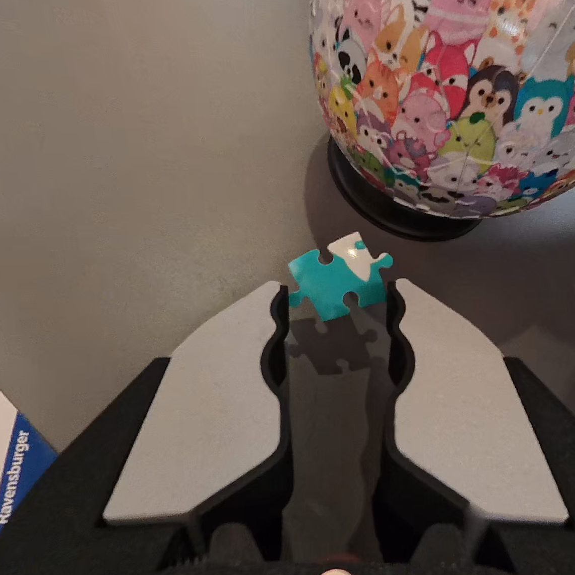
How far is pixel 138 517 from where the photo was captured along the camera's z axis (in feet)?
0.21

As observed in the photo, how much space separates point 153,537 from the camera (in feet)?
0.20

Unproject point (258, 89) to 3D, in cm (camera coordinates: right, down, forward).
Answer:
(-1.2, -10.2, 22.2)

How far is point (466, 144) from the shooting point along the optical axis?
0.12 meters

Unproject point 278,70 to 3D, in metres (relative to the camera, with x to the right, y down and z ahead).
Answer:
(-0.002, -0.116, 0.230)

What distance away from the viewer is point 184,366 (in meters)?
0.09

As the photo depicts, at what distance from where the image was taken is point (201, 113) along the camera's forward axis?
211 millimetres

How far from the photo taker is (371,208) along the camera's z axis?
0.19 meters

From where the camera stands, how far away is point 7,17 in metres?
0.22

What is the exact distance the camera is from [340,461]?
148 millimetres

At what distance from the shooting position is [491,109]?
107mm
